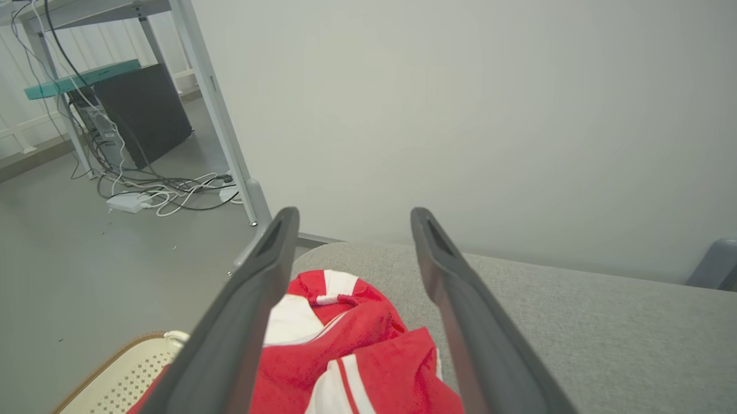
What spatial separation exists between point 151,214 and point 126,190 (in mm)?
328

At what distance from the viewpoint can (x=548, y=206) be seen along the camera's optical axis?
0.511m

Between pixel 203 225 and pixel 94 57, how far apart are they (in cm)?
205.9

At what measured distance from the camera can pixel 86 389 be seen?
0.424 metres

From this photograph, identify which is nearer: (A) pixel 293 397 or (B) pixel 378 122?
(A) pixel 293 397

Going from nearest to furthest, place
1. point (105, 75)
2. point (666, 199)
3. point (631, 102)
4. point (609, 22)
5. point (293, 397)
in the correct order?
point (293, 397)
point (609, 22)
point (631, 102)
point (666, 199)
point (105, 75)

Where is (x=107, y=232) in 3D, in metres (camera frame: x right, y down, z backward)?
(-0.966, 0.096, -1.038)

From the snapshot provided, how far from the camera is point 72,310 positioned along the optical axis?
0.761m

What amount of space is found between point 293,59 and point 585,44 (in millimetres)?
454

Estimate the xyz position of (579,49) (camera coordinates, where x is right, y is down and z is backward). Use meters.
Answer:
(0.279, -0.208, -0.373)

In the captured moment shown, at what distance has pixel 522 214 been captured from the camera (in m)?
0.536

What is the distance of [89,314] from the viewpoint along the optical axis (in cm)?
74.3

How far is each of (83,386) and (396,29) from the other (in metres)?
0.733

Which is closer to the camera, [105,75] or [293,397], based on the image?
[293,397]

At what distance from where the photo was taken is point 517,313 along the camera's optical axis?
0.819 ft

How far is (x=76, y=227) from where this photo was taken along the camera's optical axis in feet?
3.591

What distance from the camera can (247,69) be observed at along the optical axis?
56.9cm

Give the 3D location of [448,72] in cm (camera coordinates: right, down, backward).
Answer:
(12.4, -20.8, -44.5)

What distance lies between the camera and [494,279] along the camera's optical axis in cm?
29.0

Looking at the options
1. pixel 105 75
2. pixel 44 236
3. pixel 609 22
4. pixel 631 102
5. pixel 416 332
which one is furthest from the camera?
pixel 105 75

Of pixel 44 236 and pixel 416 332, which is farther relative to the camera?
pixel 44 236

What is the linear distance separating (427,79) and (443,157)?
5.49 inches

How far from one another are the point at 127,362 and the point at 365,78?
0.632 m
